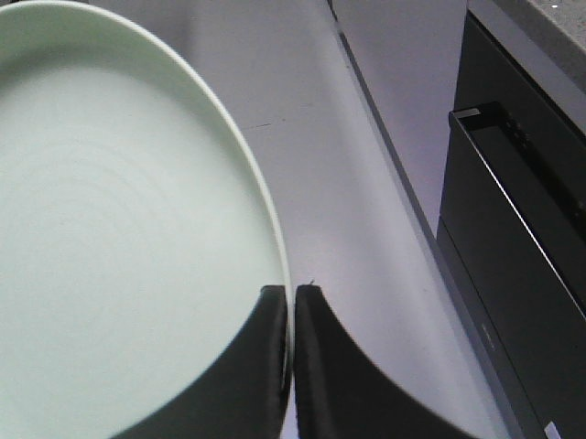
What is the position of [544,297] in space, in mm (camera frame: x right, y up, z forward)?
(335, -127, 613)

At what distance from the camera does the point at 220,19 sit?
2339mm

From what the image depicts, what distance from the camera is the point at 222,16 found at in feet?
7.98

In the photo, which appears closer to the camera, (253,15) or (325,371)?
(325,371)

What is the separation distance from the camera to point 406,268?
119.1cm

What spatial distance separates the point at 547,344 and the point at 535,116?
1.057 ft

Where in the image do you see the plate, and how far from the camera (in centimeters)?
[118,229], 16.8 centimeters

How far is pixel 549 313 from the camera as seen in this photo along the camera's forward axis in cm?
60.5

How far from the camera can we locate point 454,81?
2.566 feet

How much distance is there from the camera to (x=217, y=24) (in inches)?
88.09

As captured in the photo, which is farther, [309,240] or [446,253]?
[309,240]

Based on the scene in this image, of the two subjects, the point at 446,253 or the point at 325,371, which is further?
the point at 446,253

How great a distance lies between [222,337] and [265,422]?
100 mm

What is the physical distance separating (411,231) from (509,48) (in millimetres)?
754

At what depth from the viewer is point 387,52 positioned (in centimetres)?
116.3

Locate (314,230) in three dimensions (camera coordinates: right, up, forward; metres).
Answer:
(0.060, -0.079, 1.348)

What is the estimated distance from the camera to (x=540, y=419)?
2.417 ft

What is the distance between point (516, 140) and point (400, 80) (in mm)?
547
